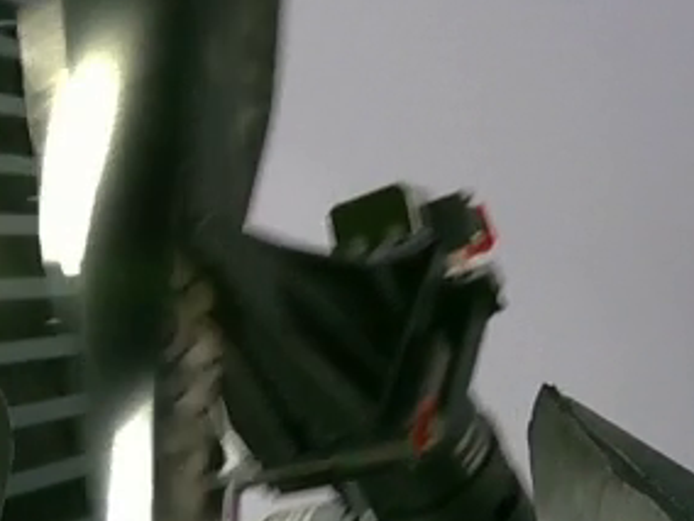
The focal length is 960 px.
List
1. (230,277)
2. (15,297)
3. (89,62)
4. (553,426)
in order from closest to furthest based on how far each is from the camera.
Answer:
(553,426) < (89,62) < (230,277) < (15,297)

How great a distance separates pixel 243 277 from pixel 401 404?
2.49 inches

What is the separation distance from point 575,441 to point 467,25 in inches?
25.69

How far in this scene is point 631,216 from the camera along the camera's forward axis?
2.265 feet

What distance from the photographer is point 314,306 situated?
300 mm

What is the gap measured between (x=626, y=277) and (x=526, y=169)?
108 millimetres

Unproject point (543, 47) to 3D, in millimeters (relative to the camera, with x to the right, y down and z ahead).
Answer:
(144, -155, 718)

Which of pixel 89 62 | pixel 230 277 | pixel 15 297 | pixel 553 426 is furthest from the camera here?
pixel 15 297

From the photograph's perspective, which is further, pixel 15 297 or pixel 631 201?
pixel 15 297

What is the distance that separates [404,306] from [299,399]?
0.058 meters

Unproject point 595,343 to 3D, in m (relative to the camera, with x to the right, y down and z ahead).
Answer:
(0.178, 0.060, 0.701)

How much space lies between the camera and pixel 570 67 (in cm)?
71.0

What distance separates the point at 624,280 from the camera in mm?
692

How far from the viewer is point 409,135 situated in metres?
0.765

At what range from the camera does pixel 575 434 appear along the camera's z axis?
0.128 m

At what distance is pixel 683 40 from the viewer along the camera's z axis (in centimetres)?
67.6

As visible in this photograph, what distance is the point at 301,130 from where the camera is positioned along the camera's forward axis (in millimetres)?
808

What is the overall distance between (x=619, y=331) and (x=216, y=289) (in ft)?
1.597

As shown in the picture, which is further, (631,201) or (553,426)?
(631,201)

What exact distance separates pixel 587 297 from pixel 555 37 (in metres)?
0.190

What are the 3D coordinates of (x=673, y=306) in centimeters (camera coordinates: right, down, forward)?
(22.6, 3.3, 67.7)

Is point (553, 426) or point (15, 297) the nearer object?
point (553, 426)

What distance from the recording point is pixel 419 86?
761 millimetres
